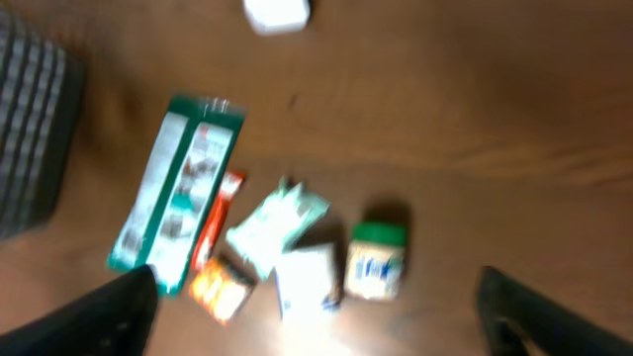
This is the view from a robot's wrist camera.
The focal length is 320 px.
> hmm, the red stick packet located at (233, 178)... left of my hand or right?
left
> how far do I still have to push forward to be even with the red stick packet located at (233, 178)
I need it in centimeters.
36.9 centimeters
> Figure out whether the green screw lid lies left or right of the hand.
right
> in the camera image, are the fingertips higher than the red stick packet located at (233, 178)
no
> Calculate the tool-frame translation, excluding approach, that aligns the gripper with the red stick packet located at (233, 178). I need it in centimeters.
left 12.3 centimeters, then down 13.3 centimeters
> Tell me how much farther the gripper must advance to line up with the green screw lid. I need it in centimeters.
23.9 centimeters
